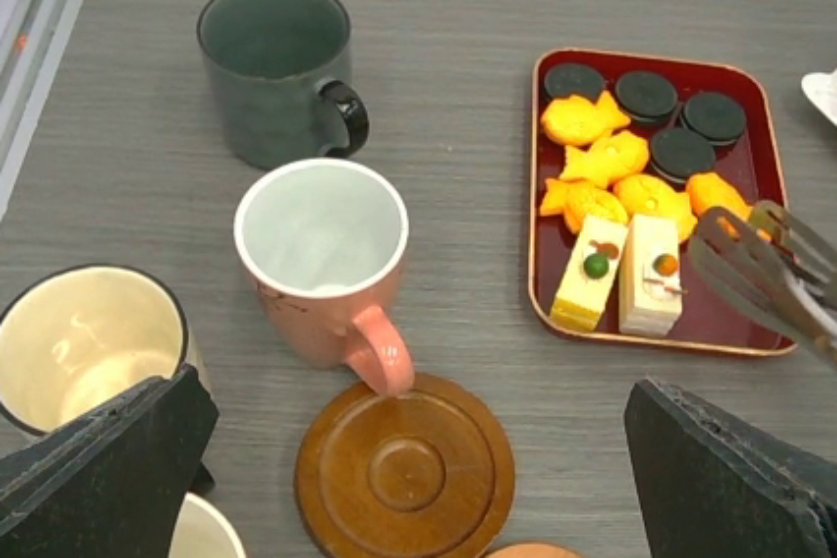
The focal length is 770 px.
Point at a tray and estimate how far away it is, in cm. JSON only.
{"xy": [710, 334], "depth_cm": 46.1}
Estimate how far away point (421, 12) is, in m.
0.598
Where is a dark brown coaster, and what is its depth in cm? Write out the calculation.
Location: (405, 476)
Opposite edges: (295, 479), (515, 479)
Size in pixels = 515 - 295 = 220 px
True size ≈ 11.0 cm
Depth = focal length · true size / size in pixels = 770 · 11.0 / 220 = 38.5 cm
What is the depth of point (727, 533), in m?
0.103
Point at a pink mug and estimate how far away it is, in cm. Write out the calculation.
Location: (327, 274)
Opposite edges: (318, 158), (326, 366)
Size in pixels = √((326 - 318)² + (366 - 158)²) = 208 px
True size ≈ 11.0 cm
Depth = focal length · true size / size in pixels = 770 · 11.0 / 208 = 40.7 cm
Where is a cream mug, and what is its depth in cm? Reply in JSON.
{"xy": [87, 346], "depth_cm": 39.2}
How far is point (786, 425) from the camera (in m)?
0.435
